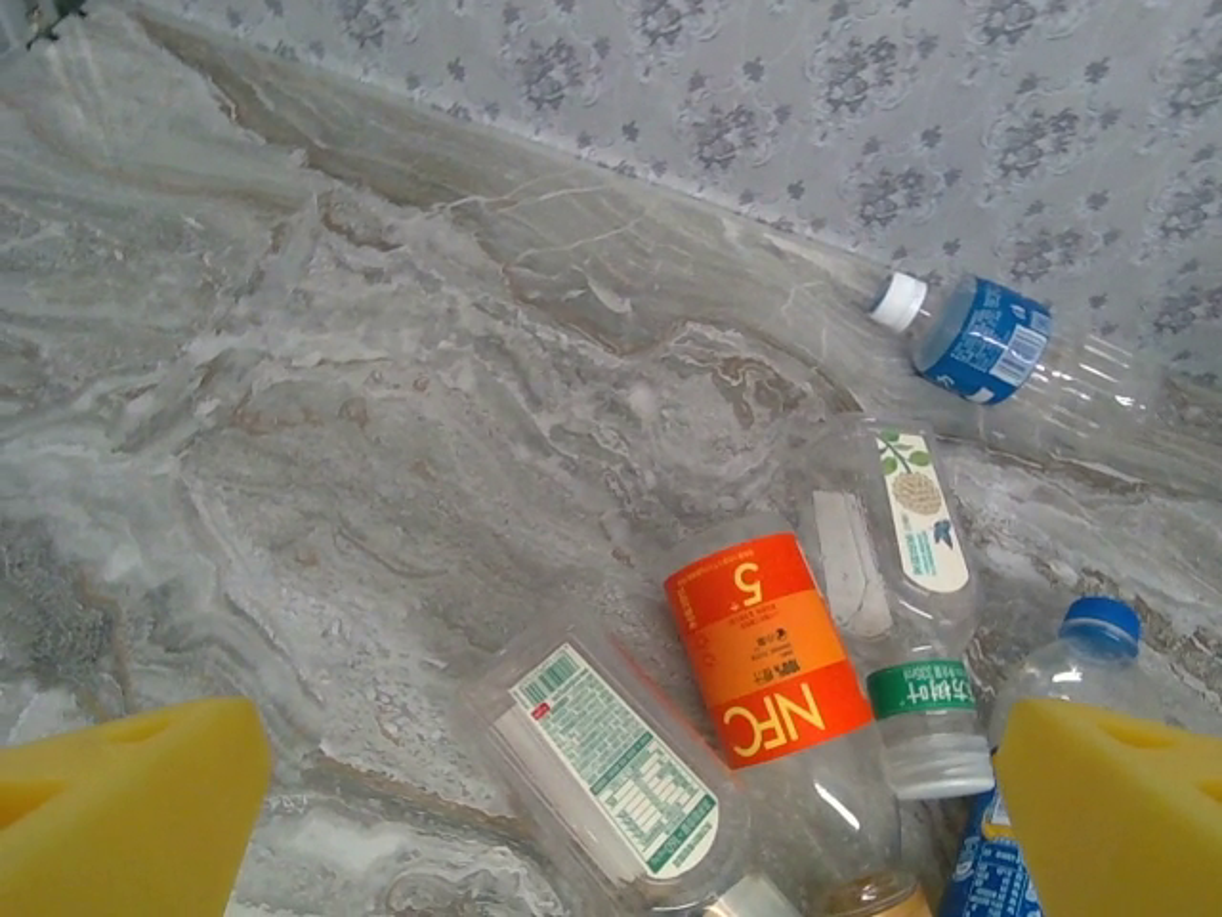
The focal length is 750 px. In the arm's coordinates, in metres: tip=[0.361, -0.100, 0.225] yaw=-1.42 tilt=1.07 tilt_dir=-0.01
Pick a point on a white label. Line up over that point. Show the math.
White label: pixel (613, 751)
Going straight down, the gripper lands at: (461, 888)
Gap right in the image: about 0.038 m
Gap up in the image: about 0.035 m
Image right, in the arm's axes = (cos(yaw), sin(yaw)) = (cos(-1.42), sin(-1.42)) = (0.150, -0.989)
Image up, in the arm's axes = (-sin(yaw), cos(yaw)) = (0.989, 0.150)
Move = gap right * image right + gap up * image up = 0.038 * (0.150, -0.989) + 0.035 * (0.989, 0.150) = (0.040, -0.032) m
Goal = tip + move = (0.361, -0.100) + (0.040, -0.032) = (0.401, -0.132) m
Length of the move = sqrt(0.040^2 + (-0.032)^2) = 0.051 m
Lined up before moving (within 0.02 m)? 0.051 >= 0.02, so no
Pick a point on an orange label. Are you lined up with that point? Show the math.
Orange label: pixel (774, 652)
Going straight down, the gripper lands at: (461, 888)
Gap right in the image: about 0.096 m
Gap up in the image: about 0.072 m
Image right, in the arm's axes = (cos(yaw), sin(yaw)) = (cos(-1.42), sin(-1.42)) = (0.150, -0.989)
Image up, in the arm's axes = (-sin(yaw), cos(yaw)) = (0.989, 0.150)
Move = gap right * image right + gap up * image up = 0.096 * (0.150, -0.989) + 0.072 * (0.989, 0.150) = (0.086, -0.084) m
Goal = tip + move = (0.361, -0.100) + (0.086, -0.084) = (0.447, -0.184) m
Length of the move = sqrt(0.086^2 + (-0.084)^2) = 0.120 m
Lined up (within 0.02 m)? 0.120 >= 0.02, so no
